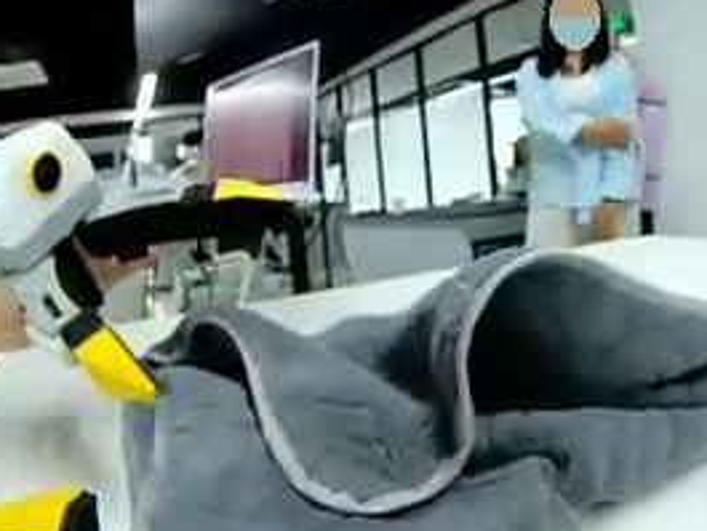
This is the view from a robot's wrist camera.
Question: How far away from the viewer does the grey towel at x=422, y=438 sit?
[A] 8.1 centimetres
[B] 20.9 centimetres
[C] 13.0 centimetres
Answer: [B]

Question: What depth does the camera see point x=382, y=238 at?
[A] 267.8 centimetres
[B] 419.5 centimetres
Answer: [A]

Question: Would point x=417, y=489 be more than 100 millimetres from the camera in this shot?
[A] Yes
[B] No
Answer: [A]

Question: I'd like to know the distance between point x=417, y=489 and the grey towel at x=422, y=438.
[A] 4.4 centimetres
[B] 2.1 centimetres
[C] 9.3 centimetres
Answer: [B]

